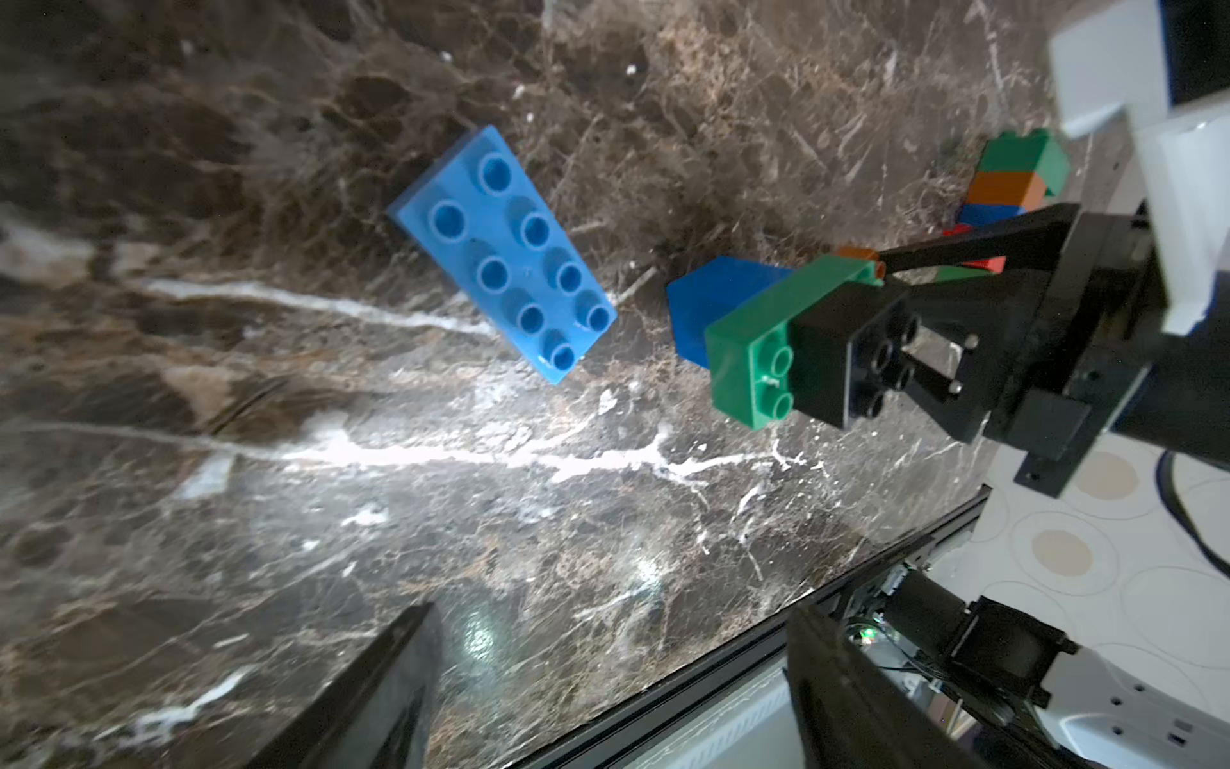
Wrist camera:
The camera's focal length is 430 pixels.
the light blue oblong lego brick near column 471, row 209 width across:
0.030m
